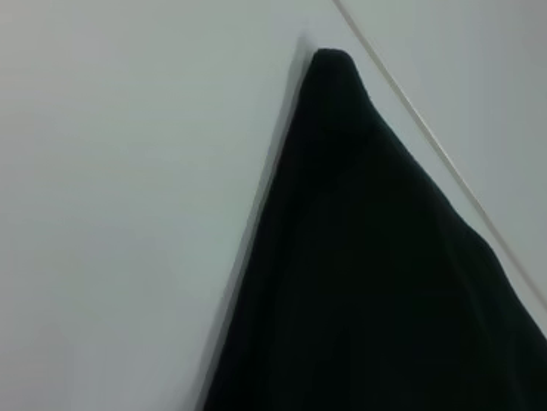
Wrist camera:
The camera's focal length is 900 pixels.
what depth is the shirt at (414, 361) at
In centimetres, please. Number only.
27.9
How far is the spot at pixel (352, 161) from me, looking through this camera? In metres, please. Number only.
0.284
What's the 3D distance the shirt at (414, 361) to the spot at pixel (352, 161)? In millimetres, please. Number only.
64
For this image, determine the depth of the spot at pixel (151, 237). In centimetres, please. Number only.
21.1
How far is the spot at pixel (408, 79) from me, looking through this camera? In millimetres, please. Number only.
360
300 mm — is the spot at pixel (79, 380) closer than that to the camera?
Yes.
